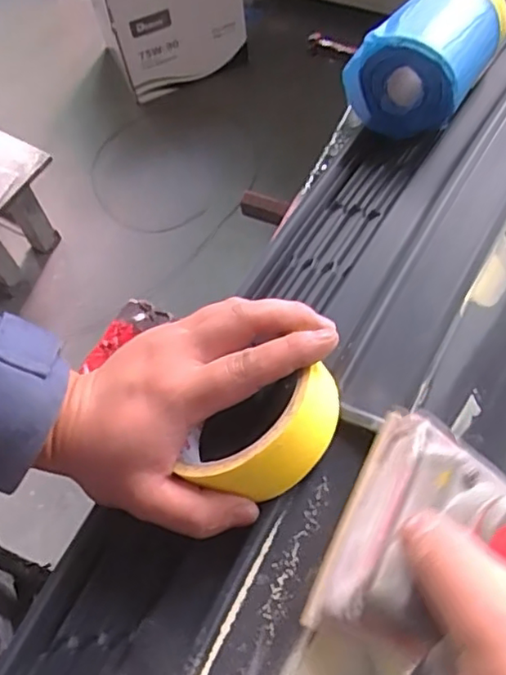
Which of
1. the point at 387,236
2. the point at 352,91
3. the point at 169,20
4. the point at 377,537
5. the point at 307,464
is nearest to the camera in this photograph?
the point at 377,537

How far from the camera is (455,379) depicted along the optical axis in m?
0.310

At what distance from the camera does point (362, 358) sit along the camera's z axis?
0.320 meters

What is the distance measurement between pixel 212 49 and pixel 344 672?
4.894 ft

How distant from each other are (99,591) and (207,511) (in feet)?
0.272

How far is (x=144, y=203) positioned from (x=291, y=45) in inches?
21.25

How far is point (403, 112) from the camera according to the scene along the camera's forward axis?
417mm

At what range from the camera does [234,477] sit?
273 mm

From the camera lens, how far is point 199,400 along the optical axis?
280 millimetres

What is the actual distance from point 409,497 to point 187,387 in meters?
0.109

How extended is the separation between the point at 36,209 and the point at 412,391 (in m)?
1.269

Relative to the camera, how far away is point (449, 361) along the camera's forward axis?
309 millimetres

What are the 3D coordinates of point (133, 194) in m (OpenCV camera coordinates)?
(-0.294, -0.354, 1.525)

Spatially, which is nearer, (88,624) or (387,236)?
(88,624)

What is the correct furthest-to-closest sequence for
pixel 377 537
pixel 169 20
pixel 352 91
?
pixel 169 20 > pixel 352 91 > pixel 377 537

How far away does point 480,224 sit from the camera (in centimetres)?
34.2

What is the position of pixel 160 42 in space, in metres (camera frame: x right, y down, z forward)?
(-0.215, -0.688, 1.441)

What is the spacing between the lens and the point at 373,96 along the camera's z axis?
417mm

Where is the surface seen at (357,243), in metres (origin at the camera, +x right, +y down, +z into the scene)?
(0.066, -0.059, 0.386)

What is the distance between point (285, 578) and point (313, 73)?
1.459m

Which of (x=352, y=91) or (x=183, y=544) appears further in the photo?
(x=352, y=91)

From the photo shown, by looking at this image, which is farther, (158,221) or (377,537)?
(158,221)

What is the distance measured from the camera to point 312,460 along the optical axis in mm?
283
